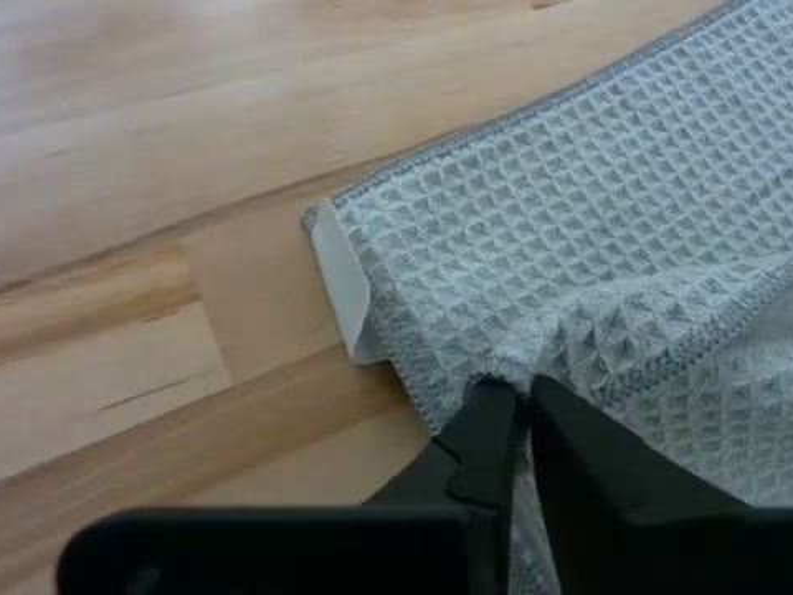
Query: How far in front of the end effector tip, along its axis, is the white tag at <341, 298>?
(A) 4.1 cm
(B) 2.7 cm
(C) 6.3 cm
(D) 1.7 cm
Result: (A) 4.1 cm
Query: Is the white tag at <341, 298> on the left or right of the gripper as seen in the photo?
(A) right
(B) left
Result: (B) left
